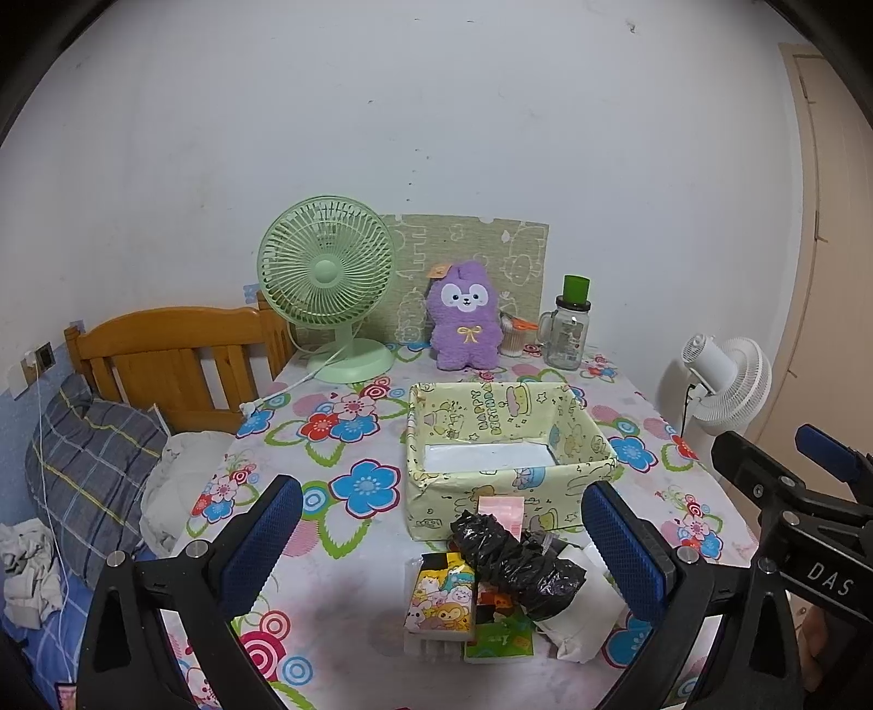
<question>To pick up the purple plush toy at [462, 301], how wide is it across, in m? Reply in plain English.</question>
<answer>The real width of the purple plush toy at [462, 301] is roughly 0.124 metres.</answer>
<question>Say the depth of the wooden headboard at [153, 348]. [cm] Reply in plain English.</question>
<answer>From where the picture was taken, the wooden headboard at [153, 348] is about 65.8 centimetres away.</answer>
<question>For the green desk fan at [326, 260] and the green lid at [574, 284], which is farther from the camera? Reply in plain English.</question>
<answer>From the camera's viewpoint, the farther of the green desk fan at [326, 260] and the green lid at [574, 284] is the green lid.</answer>
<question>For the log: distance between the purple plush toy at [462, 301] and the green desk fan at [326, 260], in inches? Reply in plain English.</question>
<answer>The green desk fan at [326, 260] lies at a distance from the purple plush toy at [462, 301] of about 10.8 inches.</answer>
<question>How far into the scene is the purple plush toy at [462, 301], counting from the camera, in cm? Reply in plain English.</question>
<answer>In camera coordinates, the purple plush toy at [462, 301] has a depth of 61.9 centimetres.</answer>
